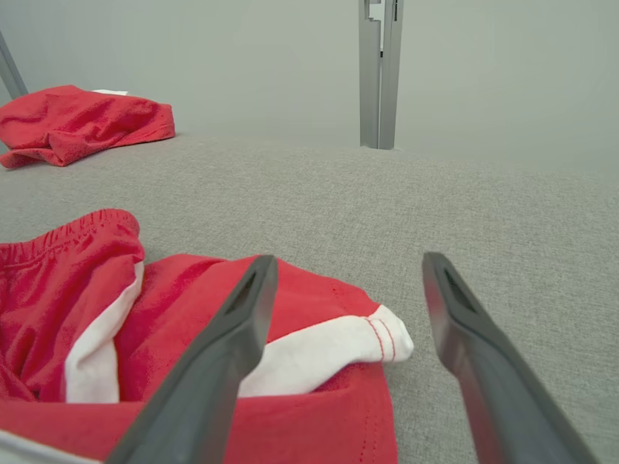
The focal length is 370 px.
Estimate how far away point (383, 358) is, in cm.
15.7
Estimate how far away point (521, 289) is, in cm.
22.7
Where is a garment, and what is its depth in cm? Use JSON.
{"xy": [113, 116], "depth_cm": 45.7}
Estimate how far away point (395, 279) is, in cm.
23.6
